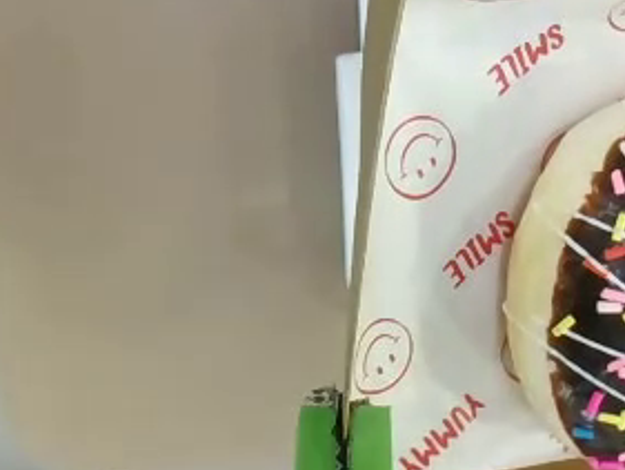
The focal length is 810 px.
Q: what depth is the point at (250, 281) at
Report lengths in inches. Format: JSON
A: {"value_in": 20.8}
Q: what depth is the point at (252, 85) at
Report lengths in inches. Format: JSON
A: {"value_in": 19.1}
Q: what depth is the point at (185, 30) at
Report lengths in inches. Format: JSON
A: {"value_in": 18.6}
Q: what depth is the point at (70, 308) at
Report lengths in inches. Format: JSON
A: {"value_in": 20.8}
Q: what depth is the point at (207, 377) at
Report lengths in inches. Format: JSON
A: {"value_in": 21.7}
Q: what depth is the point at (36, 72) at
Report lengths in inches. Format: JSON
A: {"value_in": 18.7}
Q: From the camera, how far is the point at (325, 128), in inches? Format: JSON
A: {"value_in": 19.5}
